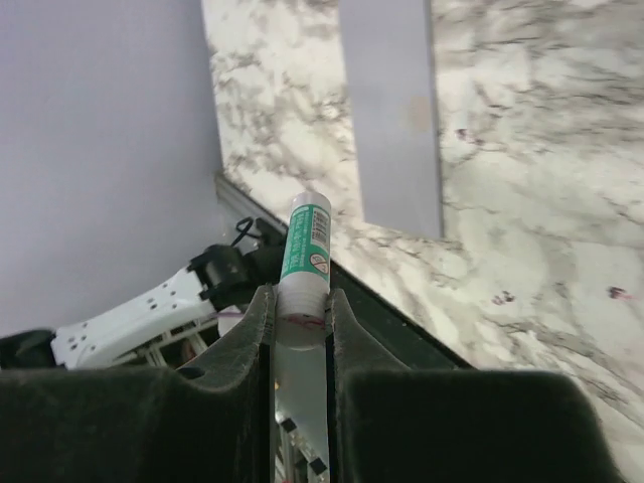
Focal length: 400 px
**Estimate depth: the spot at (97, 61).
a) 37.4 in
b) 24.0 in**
b) 24.0 in

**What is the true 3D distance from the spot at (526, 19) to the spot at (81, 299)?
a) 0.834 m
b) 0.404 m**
a) 0.834 m

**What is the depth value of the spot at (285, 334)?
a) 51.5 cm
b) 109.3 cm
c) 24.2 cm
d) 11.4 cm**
d) 11.4 cm

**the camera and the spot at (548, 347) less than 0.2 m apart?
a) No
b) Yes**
a) No

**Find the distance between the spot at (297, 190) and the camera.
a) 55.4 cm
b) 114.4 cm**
a) 55.4 cm

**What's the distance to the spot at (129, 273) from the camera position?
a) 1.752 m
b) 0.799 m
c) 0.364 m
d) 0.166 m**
b) 0.799 m

